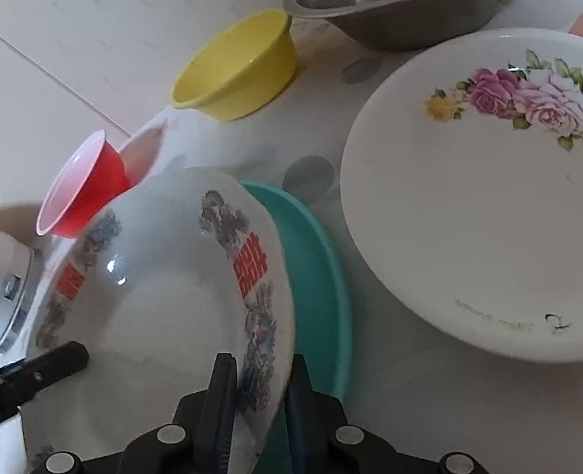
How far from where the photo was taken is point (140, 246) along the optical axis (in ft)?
0.654

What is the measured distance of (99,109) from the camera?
35.5cm

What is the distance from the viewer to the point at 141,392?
6.55 inches

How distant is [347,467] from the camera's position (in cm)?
6.7

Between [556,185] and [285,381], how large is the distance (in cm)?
12.9

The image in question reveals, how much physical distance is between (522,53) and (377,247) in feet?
0.415

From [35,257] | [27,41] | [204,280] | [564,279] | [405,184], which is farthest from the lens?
[35,257]

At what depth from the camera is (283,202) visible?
0.176 metres

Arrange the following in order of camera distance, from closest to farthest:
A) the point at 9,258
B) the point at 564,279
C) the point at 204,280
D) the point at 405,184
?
the point at 564,279, the point at 405,184, the point at 204,280, the point at 9,258

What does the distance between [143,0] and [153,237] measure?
10.51 inches

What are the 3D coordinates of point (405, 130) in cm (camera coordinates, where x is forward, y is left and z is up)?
(15.3, -5.2, 4.8)

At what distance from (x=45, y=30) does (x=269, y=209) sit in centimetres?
32.5

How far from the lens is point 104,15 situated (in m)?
0.284

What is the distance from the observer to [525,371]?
9.6 cm

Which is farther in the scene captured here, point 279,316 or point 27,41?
point 27,41

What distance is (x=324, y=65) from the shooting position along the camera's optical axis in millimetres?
245

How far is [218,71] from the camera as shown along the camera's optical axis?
29.2 cm

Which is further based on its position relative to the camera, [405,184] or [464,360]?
[405,184]

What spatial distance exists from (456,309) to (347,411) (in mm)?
56

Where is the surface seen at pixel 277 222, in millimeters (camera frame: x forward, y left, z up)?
(178, 7, 7)

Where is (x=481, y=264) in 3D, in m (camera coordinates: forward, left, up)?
(0.123, -0.071, -0.009)

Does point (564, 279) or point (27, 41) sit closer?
point (564, 279)
